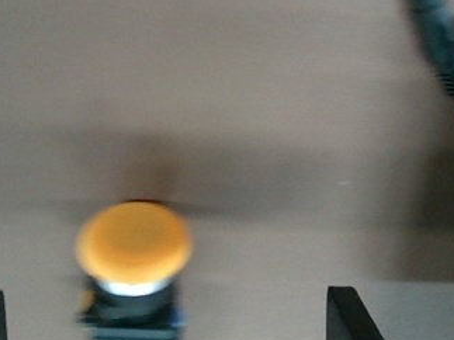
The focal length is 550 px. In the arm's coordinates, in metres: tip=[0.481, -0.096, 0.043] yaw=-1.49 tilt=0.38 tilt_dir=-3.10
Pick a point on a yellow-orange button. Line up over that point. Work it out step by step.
Yellow-orange button: pixel (132, 292)
Going straight down, the gripper lands at: (179, 192)
Offset right in the image ≈ -0.016 m
Offset up in the image ≈ -0.022 m
Image right, in the arm's axes = (cos(yaw), sin(yaw)) = (cos(-1.49), sin(-1.49)) = (0.081, -0.997)
Image up, in the arm's axes = (-sin(yaw), cos(yaw)) = (0.997, 0.081)
Move = offset right * image right + offset up * image up = -0.016 * (0.081, -0.997) + (-0.022) * (0.997, 0.081) = (-0.023, 0.014) m
New position = tip + move = (0.481, -0.096) + (-0.023, 0.014) = (0.458, -0.082) m
Distance to move = sqrt((-0.023)^2 + 0.014^2) = 0.027 m
Already lined up (within 0.02 m)? 0.027 >= 0.02, so no
